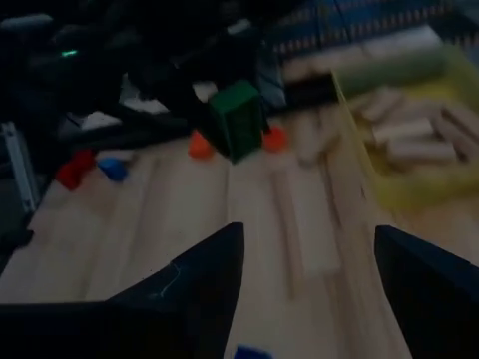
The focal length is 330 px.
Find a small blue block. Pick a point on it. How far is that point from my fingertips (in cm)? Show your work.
Where the fingertips would meet: at (314, 236), depth ≈ 10.9 cm
Small blue block: at (112, 166), depth ≈ 52.6 cm
Forward = object depth - fingertip depth = 52.6 - 10.9 = 41.7 cm
Right of the fingertips ≈ -28.7 cm
Down from the fingertips ≈ -4.3 cm
Straight-line distance = √(forward² + right² + down²) = √(41.7² + (-28.7)² + (-4.3)²) = 50.8 cm
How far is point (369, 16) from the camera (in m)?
2.73
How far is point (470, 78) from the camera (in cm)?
45.4
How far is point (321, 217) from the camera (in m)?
0.41
